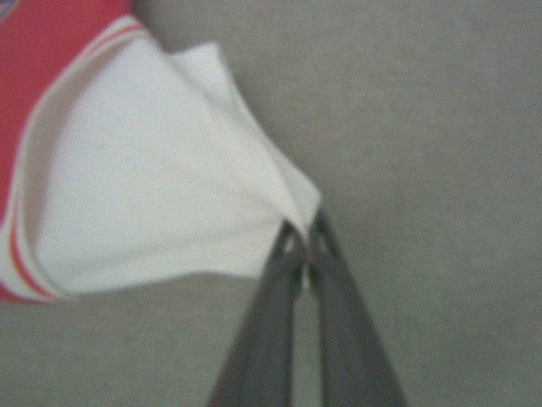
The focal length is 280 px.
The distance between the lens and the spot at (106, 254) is fourteen centimetres.
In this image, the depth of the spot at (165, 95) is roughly fourteen centimetres.
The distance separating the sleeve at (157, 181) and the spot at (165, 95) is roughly four centimetres.
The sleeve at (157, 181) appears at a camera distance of fourteen centimetres.
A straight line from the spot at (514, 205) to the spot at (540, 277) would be four centimetres long.
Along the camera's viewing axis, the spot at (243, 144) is twelve centimetres out.
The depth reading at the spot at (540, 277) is fourteen centimetres.
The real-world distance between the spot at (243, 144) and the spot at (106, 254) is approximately eight centimetres.
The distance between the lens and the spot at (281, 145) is sixteen centimetres.
